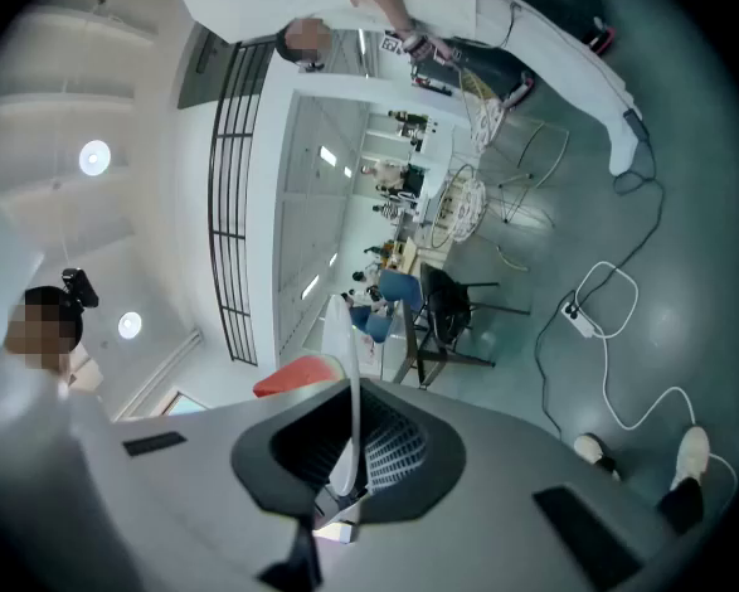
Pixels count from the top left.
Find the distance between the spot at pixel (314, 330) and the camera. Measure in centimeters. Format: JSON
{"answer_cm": 551.9}
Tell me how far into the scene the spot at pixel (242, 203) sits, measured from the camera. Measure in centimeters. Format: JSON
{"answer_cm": 232.2}
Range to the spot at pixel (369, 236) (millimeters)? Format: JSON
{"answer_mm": 5912}
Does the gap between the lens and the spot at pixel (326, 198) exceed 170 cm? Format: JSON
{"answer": true}
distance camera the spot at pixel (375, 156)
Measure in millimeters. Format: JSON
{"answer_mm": 4937}
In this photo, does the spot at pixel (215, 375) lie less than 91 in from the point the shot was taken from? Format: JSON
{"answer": false}
